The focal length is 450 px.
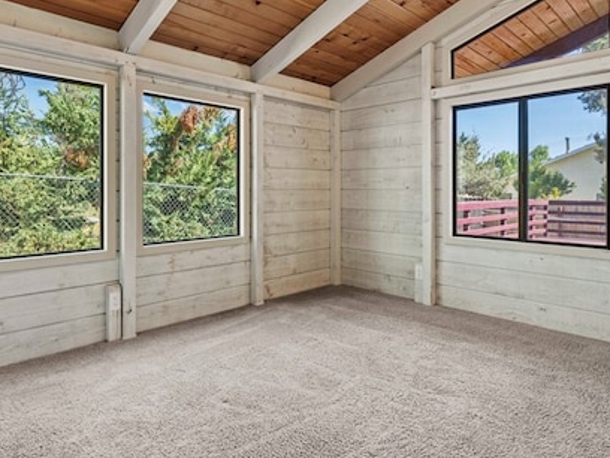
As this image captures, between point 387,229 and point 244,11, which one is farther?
point 387,229

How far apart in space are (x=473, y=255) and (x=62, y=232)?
3085mm

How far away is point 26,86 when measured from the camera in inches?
101

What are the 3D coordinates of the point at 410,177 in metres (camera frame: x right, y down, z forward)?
(0.96, -0.48, 4.07)

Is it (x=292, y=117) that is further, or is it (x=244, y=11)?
(x=292, y=117)

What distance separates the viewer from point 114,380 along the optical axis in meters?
2.41

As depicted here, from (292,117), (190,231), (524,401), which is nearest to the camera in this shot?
(524,401)

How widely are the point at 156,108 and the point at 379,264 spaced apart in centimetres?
248

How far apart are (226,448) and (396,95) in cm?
331

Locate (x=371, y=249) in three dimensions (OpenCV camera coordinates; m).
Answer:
(0.65, 0.19, 4.43)

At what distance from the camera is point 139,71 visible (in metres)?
3.04

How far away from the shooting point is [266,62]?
12.0 feet

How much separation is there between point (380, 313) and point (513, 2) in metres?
2.62

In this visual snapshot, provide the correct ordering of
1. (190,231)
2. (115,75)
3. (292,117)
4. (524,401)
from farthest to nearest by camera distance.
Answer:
1. (292,117)
2. (190,231)
3. (115,75)
4. (524,401)

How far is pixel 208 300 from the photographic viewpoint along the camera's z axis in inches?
142

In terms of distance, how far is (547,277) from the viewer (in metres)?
3.36

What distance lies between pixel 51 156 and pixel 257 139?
5.39 feet

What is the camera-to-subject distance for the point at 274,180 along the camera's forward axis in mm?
4050

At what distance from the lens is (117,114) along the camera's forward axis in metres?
2.95

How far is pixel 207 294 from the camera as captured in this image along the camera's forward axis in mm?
3595

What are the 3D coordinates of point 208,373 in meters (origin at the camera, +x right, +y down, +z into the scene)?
(-0.54, 0.79, 2.52)

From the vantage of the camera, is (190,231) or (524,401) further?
(190,231)

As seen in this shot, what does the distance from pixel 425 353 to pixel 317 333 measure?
0.75m
